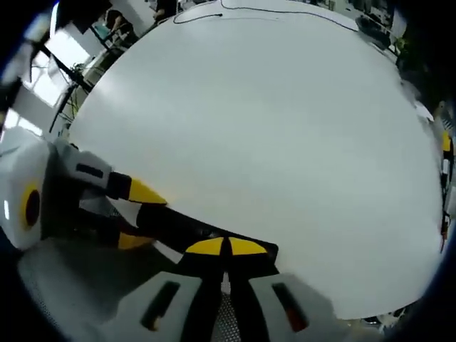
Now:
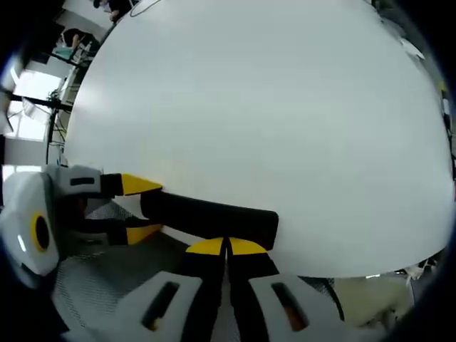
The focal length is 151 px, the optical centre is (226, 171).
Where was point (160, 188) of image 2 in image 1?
[164, 204]
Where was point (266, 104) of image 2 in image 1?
[285, 147]
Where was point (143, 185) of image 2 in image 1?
[148, 196]
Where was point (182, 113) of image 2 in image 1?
[204, 136]
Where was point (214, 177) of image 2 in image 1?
[223, 204]
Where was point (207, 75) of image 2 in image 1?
[236, 107]
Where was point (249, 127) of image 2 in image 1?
[266, 166]
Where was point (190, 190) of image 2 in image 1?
[196, 211]
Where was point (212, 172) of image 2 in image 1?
[223, 199]
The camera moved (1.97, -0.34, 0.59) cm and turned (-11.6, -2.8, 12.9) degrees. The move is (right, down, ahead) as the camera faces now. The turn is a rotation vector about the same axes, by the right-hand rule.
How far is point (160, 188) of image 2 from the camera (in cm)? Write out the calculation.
Match in image 1: (164, 204)
Lens distortion: too large to triangulate
Estimated depth ≈ 15.6 cm
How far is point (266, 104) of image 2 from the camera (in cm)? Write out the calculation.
Match in image 1: (285, 147)
Lens distortion: too large to triangulate
Estimated depth ≈ 12.6 cm
